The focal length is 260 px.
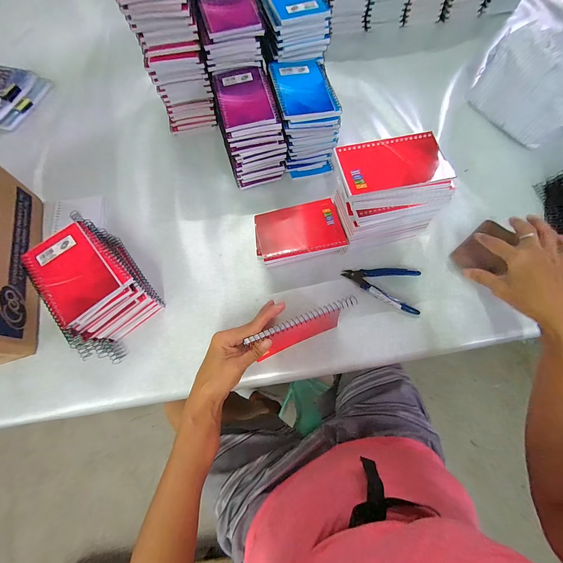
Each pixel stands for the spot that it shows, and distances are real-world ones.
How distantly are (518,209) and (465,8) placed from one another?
58.1 centimetres

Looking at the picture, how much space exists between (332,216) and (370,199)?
0.324 feet

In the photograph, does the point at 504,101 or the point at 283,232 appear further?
the point at 504,101

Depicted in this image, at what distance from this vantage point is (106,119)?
59.4cm

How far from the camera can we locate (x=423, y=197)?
0.34m

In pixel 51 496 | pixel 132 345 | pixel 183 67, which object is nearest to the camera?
pixel 132 345

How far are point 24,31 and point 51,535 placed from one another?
1769mm

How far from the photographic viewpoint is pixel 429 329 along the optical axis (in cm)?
39.4

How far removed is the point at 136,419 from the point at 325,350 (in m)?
1.25

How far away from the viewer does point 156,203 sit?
0.50 meters

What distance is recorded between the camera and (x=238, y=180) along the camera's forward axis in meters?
0.49

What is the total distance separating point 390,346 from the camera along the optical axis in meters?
0.39

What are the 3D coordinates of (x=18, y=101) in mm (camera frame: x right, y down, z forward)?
(-581, -398, 584)

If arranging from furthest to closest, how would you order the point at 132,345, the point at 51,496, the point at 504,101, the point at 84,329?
the point at 51,496 → the point at 504,101 → the point at 132,345 → the point at 84,329

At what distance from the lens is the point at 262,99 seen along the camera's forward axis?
445 millimetres

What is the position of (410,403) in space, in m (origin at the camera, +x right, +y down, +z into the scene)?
(0.242, 0.229, 0.495)

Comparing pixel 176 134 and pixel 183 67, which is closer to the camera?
pixel 183 67

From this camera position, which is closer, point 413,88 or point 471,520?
point 471,520

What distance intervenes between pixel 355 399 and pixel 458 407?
0.86 metres

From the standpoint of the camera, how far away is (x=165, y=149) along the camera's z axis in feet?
1.82

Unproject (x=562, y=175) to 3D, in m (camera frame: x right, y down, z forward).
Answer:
(0.495, -0.187, 0.464)

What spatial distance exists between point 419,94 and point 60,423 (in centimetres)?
161.2

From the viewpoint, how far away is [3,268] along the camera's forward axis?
0.38 meters
